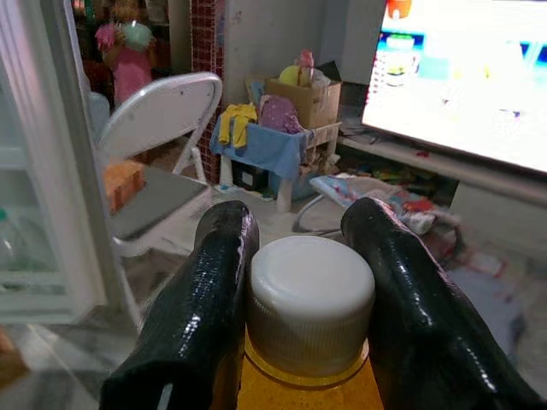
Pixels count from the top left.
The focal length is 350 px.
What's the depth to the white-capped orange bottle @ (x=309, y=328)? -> 2.6 in.
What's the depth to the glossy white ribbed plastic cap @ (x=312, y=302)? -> 2.6 in.
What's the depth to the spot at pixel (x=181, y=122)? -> 35.2 in.
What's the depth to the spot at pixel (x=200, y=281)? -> 2.4 in.
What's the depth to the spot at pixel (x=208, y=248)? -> 2.7 in.
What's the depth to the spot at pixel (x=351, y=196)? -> 56.1 in.
